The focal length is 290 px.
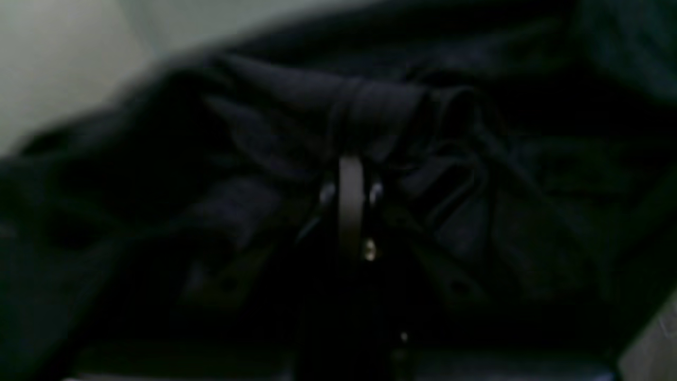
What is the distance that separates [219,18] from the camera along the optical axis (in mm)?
140

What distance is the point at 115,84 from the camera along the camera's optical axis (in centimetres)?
13.1

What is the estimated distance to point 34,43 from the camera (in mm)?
129

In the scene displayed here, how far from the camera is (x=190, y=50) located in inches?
5.38

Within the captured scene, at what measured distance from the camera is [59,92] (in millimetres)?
127

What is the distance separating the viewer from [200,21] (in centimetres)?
13.9

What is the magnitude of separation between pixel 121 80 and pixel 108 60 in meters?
0.011

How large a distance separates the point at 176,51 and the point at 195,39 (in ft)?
0.035

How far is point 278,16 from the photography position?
0.142 metres

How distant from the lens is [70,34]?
0.131 m

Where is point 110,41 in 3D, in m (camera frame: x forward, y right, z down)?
(0.132, -0.109, -0.071)

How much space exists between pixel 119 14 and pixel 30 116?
0.061m

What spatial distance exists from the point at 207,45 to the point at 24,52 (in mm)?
82

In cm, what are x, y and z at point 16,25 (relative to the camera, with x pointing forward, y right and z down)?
(12.9, -15.3, -7.8)

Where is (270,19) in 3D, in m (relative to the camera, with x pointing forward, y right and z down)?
(0.142, -0.037, -0.086)

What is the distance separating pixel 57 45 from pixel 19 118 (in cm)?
3.7

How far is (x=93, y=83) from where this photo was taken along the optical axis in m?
0.130
